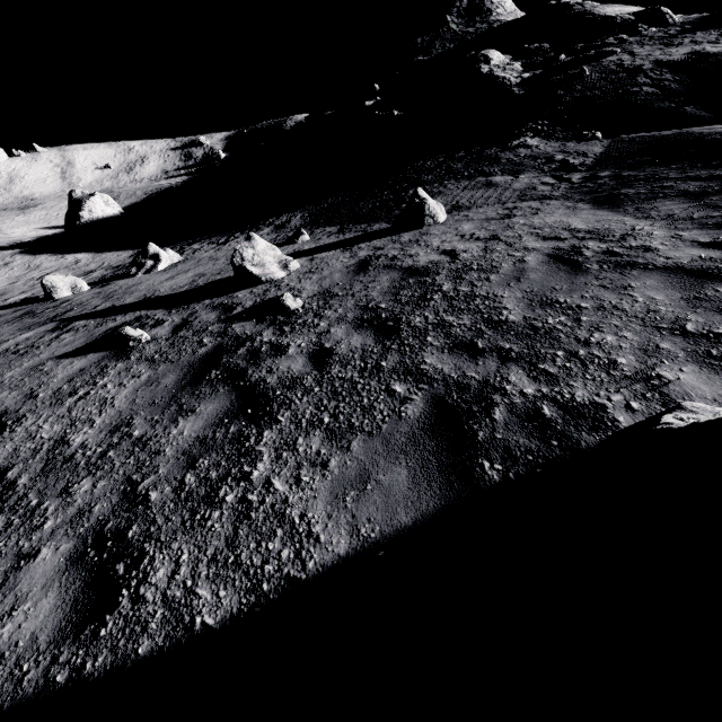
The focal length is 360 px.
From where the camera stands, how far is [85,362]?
6809 mm

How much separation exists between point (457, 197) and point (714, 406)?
1220cm

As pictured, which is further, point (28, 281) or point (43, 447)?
point (28, 281)

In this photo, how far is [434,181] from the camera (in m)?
16.4

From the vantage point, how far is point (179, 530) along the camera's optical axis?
10.2ft

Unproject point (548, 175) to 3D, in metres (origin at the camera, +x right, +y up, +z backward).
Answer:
(6.73, 6.65, -12.94)

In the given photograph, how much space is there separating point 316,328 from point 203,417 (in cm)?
228

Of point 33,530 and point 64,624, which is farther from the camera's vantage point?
point 33,530

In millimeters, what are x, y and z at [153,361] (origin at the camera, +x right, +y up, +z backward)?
(-3559, -10, -6207)

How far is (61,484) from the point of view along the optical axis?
4000 mm

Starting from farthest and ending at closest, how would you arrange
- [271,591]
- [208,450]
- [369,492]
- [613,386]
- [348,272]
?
[348,272], [208,450], [613,386], [369,492], [271,591]

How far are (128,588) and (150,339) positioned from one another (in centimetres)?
552

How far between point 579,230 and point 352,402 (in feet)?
19.9

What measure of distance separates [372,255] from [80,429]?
6731 millimetres

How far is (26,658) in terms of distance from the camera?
2504 mm

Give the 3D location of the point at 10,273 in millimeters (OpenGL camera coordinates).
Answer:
(-23197, 5790, -23906)

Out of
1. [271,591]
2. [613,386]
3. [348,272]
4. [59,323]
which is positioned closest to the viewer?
[271,591]

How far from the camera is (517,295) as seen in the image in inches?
204

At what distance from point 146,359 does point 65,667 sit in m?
4.83

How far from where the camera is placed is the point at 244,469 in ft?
11.7

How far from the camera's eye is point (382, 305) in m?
6.07

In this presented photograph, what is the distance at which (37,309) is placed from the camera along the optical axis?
477 inches

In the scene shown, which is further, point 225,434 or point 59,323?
point 59,323
